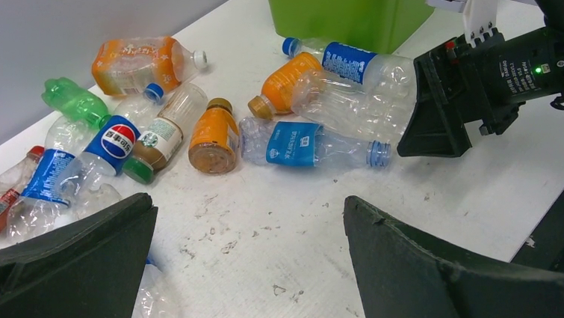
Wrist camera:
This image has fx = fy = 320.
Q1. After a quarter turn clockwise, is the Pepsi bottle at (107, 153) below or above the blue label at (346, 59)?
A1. Above

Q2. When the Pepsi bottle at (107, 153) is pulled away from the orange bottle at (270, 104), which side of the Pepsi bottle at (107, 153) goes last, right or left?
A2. Right

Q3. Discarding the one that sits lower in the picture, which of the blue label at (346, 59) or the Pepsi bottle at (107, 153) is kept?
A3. The blue label

